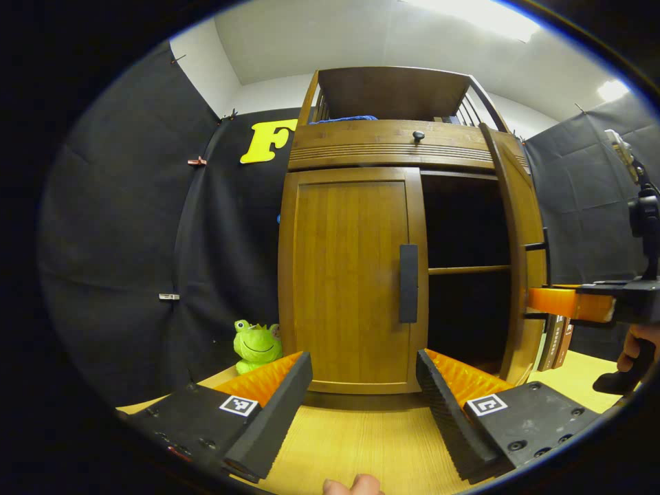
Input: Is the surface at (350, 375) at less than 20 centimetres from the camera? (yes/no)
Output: No.
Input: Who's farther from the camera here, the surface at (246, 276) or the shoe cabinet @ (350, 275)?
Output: The surface at (246, 276).
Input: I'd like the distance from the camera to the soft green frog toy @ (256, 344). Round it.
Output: About 48 centimetres.
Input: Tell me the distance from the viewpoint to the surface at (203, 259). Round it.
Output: About 89 centimetres.
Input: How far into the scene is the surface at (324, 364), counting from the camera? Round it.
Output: About 39 centimetres.
